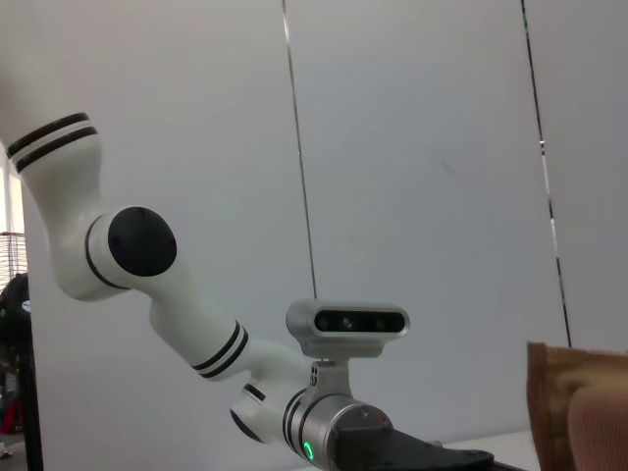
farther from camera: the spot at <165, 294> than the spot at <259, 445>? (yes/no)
No.
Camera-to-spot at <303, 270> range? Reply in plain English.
Estimated at 0.883 m.
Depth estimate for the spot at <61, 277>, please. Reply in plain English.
It's 0.488 m away.
